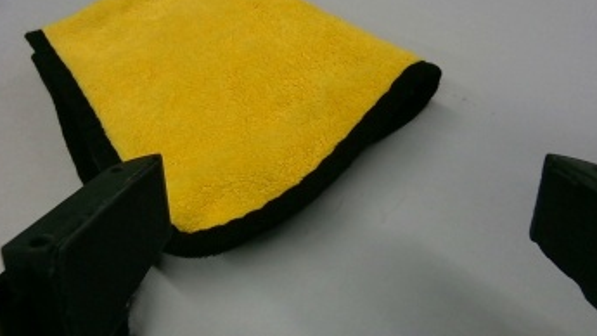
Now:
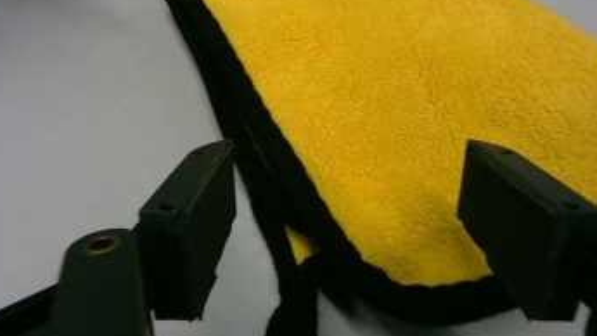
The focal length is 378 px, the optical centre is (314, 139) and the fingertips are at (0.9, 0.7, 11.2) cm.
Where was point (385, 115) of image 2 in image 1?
[196, 116]
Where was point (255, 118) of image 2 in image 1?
[92, 138]
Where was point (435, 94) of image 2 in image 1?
[237, 93]
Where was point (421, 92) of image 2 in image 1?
[226, 94]
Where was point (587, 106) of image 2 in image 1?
[345, 79]
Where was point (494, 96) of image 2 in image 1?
[281, 85]
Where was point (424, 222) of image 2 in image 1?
[208, 184]
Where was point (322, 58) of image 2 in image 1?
[154, 83]
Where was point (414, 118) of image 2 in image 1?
[219, 114]
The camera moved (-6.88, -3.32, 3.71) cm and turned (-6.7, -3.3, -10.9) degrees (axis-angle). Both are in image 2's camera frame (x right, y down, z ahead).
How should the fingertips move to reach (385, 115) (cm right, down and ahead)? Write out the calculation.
Match in image 1: (196, 116)
Lens distortion: small
Without the rotation = (196, 116) rotated by (6.7, 3.3, 10.9) degrees = (228, 52)
Disparity in x = 228 - 385 = -157 px
Pixels from centre = 228 - 314 = -86 px
Depth = (focal length × move right - pixels from centre × move ahead) / disparity = (378 × (-6.88) - (-86) × 3.71) / (-157) = (-2600.64 - (-319.06)) / (-157) = -2281.58 / (-157) = 14.5 cm
Right of the camera = (x - centre x) × depth / focal length = (385 - 314) × 14.5 / 378 = 2.7 cm
Down from the camera = (y - centre y) × depth / focal length = (115 - 139) × 14.5 / 378 = -0.9 cm
From the fingertips = (right, down, depth) - fingertips = (2.7, -0.9, 14.5) - (0.9, 0.7, 11.2) = (1.8, -1.6, 3.3) cm
If I closed now, would that point be between the fingertips? no
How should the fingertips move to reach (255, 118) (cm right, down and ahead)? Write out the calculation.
Match in image 1: (92, 138)
Lens distortion: small
Without the rotation = (92, 138) rotated by (6.7, 3.3, 10.9) degrees = (126, 55)
Disparity in x = 126 - 255 = -129 px
Pixels from centre = 126 - 314 = -188 px
Depth = (focal length × move right - pixels from centre × move ahead) / disparity = (378 × (-6.88) - (-188) × 3.71) / (-129) = (-2600.64 - (-697.48)) / (-129) = -1903.16 / (-129) = 14.8 cm
Right of the camera = (x - centre x) × depth / focal length = (255 - 314) × 14.8 / 378 = -2.3 cm
Down from the camera = (y - centre y) × depth / focal length = (118 - 139) × 14.8 / 378 = -0.8 cm
From the fingertips = (right, down, depth) - fingertips = (-2.3, -0.8, 14.8) - (0.9, 0.7, 11.2) = (-3.2, -1.5, 3.6) cm
If I closed now, would that point be between the fingertips? no
